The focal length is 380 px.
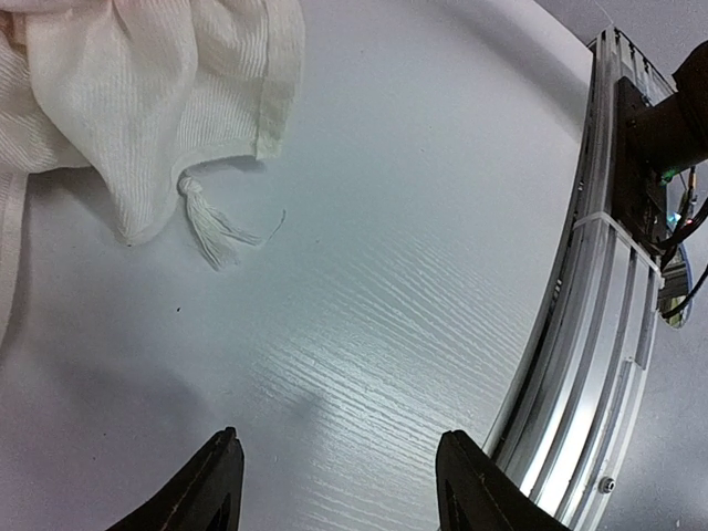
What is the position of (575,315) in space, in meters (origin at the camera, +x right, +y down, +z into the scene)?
(0.144, 0.035, 0.201)

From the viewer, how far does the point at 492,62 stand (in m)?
0.250

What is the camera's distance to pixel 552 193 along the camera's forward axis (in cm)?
23.0

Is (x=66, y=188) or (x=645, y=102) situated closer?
(x=66, y=188)

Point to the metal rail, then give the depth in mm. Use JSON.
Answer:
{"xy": [620, 277], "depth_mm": 216}

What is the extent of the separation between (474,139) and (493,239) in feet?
0.216

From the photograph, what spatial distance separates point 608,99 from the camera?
28.0 cm

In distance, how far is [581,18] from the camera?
0.324 m

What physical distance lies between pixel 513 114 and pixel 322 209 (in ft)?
0.544

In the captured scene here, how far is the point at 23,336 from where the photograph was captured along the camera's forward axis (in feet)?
0.417

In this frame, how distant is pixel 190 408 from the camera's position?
0.468ft

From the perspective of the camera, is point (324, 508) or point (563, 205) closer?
point (324, 508)

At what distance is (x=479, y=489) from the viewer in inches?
2.49

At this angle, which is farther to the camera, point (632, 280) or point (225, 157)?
point (632, 280)

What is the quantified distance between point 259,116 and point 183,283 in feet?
0.258

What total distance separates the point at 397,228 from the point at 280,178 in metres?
0.064

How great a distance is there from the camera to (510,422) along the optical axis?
0.591 feet

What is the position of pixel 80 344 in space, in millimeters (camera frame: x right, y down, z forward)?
(-116, 38, 135)
